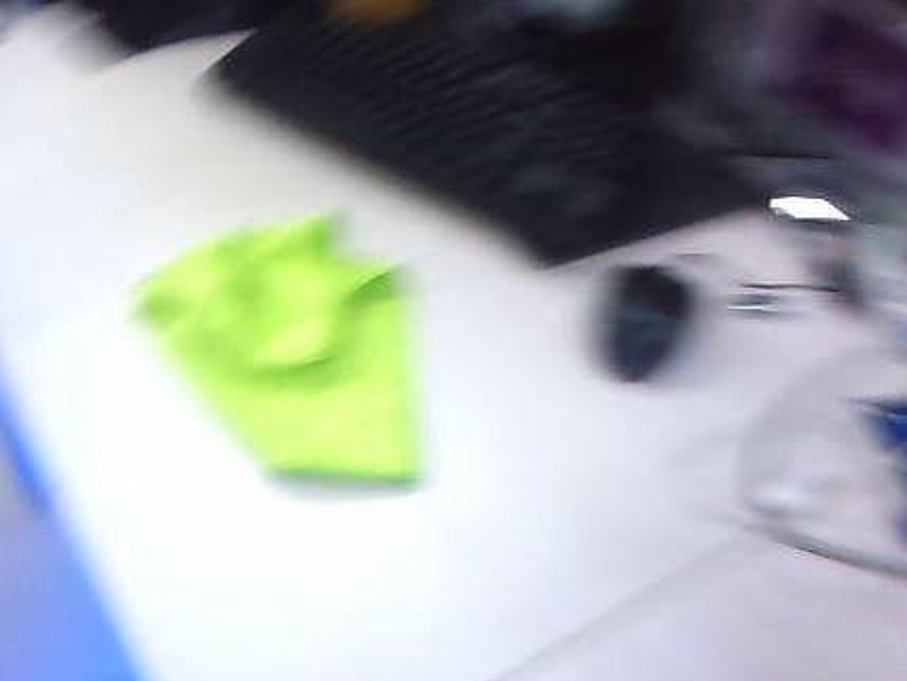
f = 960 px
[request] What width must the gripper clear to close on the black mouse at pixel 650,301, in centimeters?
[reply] About 5.0 centimeters across.
